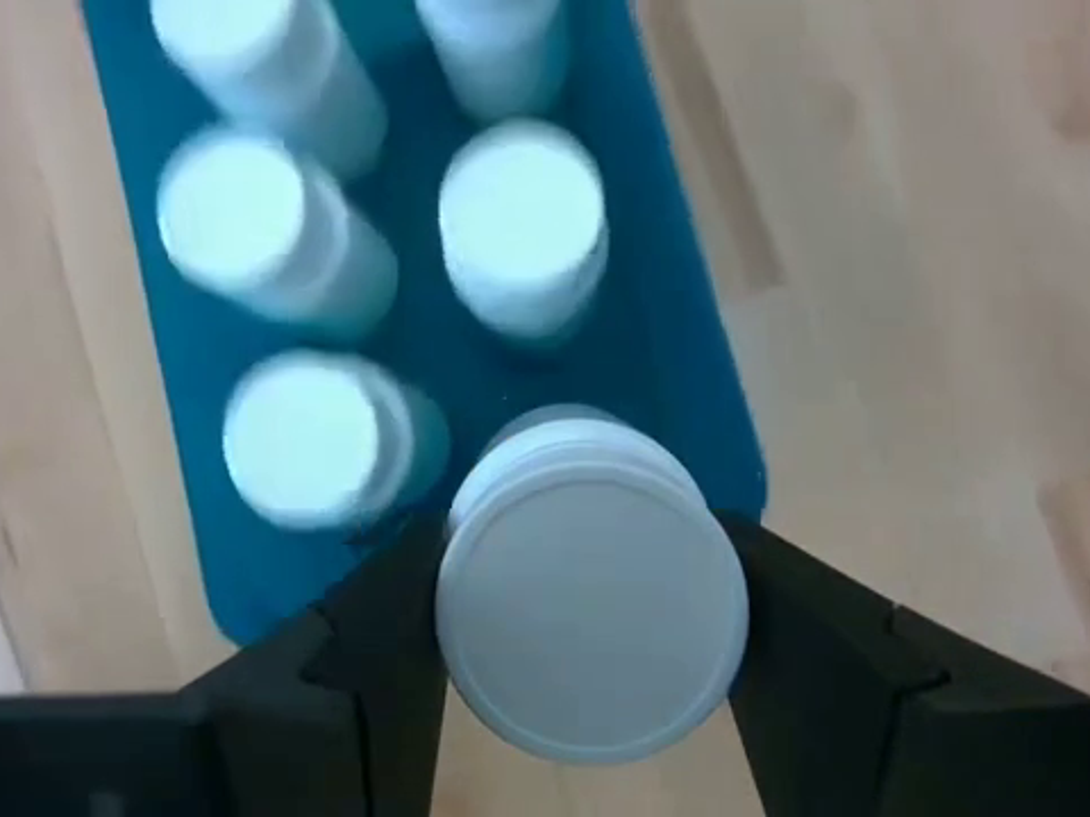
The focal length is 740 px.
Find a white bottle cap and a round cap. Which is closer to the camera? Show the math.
White bottle cap: pixel (523, 212), depth: about 15.6 cm
Round cap: pixel (589, 591), depth: about 8.3 cm
Comparison: 8.3 < 15.6
Closer: round cap
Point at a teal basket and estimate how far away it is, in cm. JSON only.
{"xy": [646, 366], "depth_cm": 22.3}
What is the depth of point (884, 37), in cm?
22.1
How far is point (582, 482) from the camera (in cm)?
8.2
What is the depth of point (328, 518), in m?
0.158
